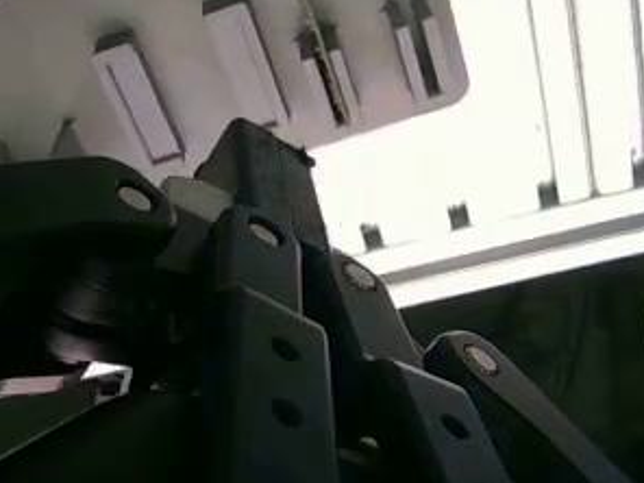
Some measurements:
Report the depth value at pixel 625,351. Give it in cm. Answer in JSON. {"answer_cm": 150.4}
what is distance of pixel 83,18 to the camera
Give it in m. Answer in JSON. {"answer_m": 0.328}
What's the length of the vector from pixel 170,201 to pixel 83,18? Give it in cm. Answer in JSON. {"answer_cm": 23.6}
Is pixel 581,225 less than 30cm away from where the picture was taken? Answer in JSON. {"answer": false}
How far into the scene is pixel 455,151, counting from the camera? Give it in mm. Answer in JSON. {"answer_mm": 385}
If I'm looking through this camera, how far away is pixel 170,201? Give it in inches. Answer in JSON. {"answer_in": 4.7}
